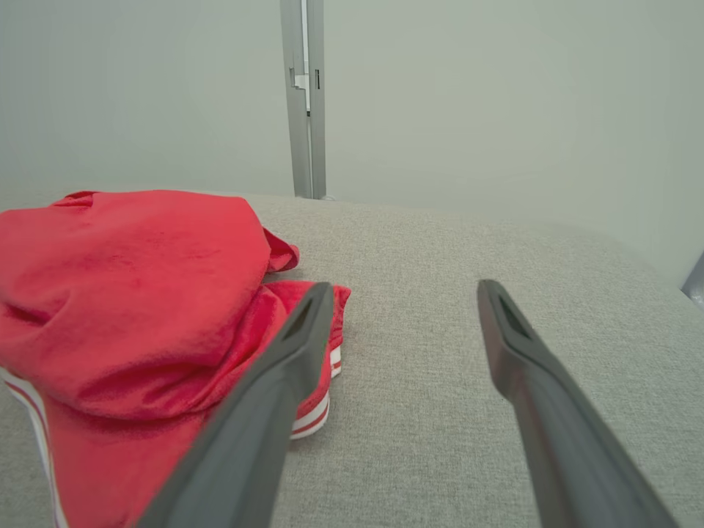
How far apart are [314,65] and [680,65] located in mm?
702

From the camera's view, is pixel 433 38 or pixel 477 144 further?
pixel 477 144

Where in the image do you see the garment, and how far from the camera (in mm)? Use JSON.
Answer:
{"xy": [120, 293], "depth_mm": 188}

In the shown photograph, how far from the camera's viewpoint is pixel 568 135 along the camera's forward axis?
69.7 centimetres

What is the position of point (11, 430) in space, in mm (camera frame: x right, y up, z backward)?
(-193, -95, -214)

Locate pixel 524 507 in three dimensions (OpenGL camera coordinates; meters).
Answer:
(0.091, -0.129, -0.179)

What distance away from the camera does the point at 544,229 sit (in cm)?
45.6

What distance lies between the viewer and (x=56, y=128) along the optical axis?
839mm

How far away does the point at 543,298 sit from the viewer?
31.9 centimetres

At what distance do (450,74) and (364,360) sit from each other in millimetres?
632

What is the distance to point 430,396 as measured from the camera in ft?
0.757

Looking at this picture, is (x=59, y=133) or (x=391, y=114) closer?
(x=391, y=114)

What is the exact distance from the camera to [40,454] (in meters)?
0.204

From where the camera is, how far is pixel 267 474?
6.6 centimetres

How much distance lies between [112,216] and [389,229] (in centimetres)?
26.7

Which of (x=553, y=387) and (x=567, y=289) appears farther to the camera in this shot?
(x=567, y=289)

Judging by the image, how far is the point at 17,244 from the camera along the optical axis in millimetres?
222

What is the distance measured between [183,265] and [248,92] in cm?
64.3
